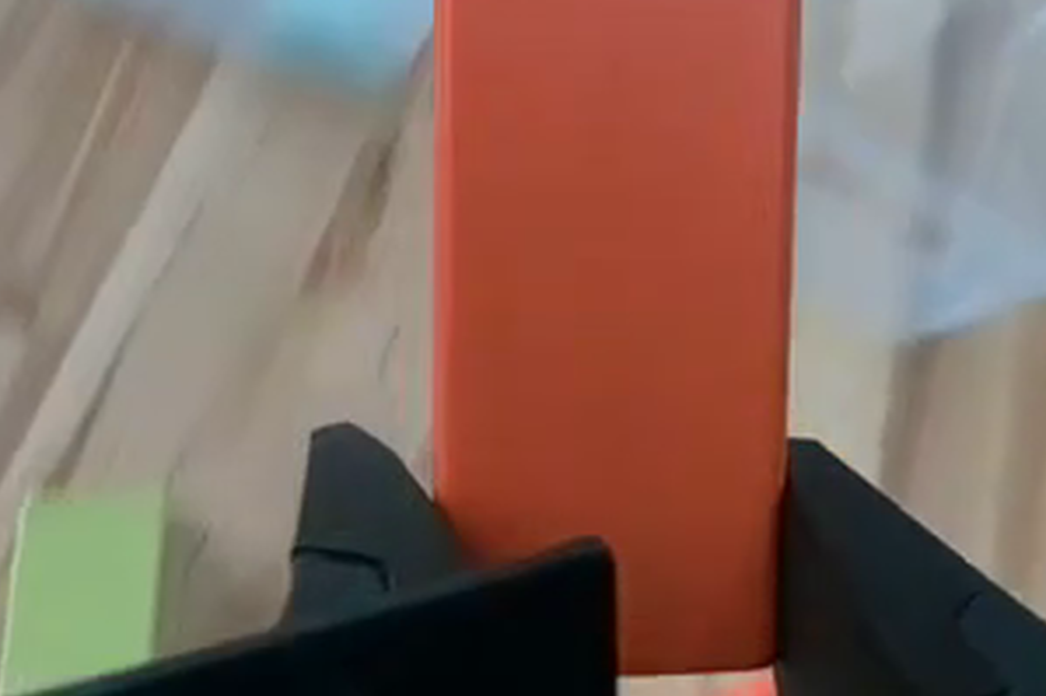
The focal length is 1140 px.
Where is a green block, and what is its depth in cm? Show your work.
Pixel: (89, 540)
Opposite edges: (11, 589), (158, 600)
Span in pixels = √((158 − 11)² + (600 − 589)²) = 147 px
True span ≈ 2.9 cm
Depth = focal length × true span / span in pixels = 1140 × 2.9 / 147 = 22.5 cm
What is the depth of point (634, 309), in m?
0.09
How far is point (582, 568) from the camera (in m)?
0.06
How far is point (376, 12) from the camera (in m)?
0.29
